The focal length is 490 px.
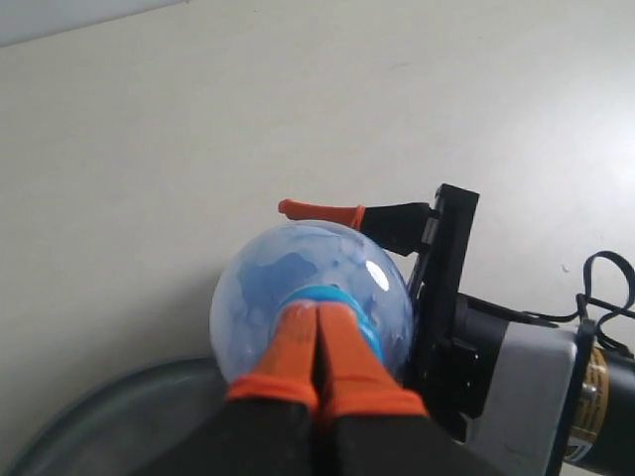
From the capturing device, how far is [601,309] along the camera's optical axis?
0.424 meters

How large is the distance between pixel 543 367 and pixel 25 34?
0.403 meters

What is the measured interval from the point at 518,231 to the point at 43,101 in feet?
1.285

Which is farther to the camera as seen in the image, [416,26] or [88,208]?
[416,26]

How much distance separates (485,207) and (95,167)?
1.035 feet

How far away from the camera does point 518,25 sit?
51.2cm

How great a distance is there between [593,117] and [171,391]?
0.466 metres

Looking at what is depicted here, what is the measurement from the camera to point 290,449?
0.063 meters

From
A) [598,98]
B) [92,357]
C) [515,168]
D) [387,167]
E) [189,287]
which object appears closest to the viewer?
[92,357]

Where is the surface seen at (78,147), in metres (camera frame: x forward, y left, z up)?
(0.352, 0.169, 0.049)

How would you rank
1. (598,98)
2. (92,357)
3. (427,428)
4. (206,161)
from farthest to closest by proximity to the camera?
1. (598,98)
2. (206,161)
3. (92,357)
4. (427,428)

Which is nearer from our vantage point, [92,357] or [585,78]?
[92,357]

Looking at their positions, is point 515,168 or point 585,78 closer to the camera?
point 515,168

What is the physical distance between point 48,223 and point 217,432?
312 mm

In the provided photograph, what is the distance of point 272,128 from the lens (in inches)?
15.66

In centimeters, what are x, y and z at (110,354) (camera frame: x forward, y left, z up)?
(31.2, 13.0, -8.8)

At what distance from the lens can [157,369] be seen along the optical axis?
0.311 m

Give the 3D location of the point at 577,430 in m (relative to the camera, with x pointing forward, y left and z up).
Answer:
(0.199, -0.106, -0.087)

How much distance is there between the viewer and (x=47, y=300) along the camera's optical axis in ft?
1.032

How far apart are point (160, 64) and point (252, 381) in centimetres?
36.0

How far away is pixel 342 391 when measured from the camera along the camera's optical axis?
3.19 inches

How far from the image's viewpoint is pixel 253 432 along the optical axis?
0.067m

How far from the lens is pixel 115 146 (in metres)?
0.359
